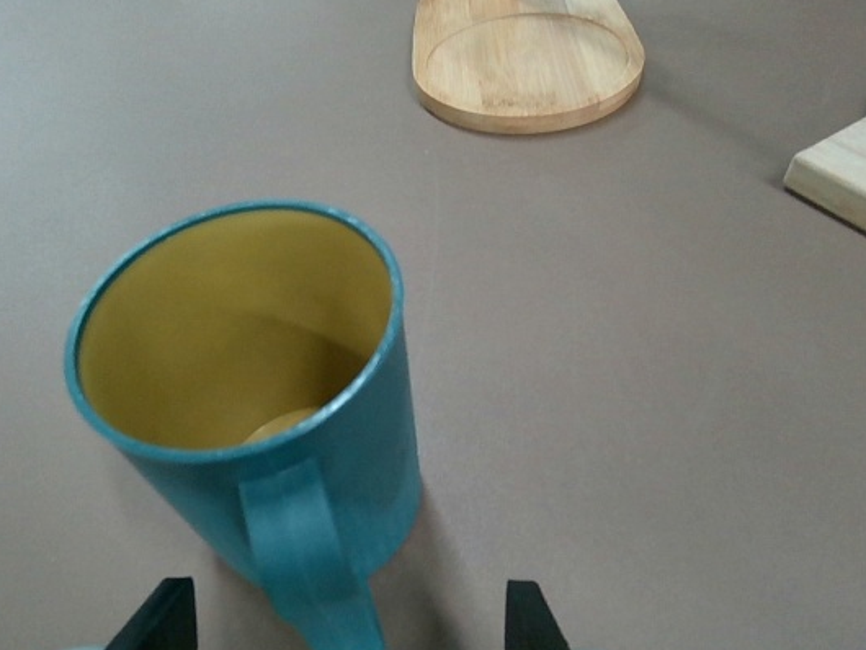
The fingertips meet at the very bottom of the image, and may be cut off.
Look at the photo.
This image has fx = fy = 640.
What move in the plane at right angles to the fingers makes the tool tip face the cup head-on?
Left by 4.1 cm, up by 6.9 cm.
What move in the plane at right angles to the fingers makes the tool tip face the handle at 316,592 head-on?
Left by 0.5 cm, up by 2.3 cm.
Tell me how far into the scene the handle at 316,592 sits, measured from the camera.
13.0 cm.
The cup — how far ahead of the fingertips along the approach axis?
5.5 cm.
